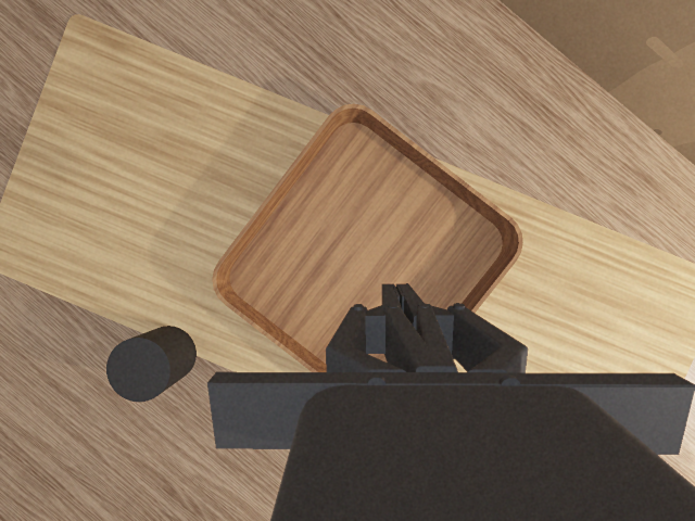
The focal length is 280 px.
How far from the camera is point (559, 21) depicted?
1.535ft

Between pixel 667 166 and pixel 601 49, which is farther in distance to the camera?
pixel 601 49

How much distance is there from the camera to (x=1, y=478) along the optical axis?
0.295 metres

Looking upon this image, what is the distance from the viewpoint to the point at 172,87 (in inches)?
11.08

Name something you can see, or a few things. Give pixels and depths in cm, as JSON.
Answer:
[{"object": "tray", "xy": [361, 237], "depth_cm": 27.7}, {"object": "cylinder", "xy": [150, 363], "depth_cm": 24.5}]

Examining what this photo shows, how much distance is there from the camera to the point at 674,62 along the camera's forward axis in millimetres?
411

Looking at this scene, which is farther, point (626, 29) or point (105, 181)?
point (626, 29)

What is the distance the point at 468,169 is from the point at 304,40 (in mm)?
205

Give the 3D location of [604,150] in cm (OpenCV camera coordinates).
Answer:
(24.9, -10.7, 27.5)

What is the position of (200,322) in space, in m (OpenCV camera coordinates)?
(-0.148, 0.063, 0.286)

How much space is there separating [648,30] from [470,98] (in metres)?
0.371

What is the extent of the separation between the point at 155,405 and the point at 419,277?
297 millimetres

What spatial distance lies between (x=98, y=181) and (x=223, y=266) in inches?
6.39

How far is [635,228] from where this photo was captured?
0.276 meters

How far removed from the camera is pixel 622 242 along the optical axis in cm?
27.5

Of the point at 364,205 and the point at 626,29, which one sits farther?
the point at 626,29

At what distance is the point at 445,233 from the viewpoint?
27.6 cm

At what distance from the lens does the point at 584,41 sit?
1.533 ft
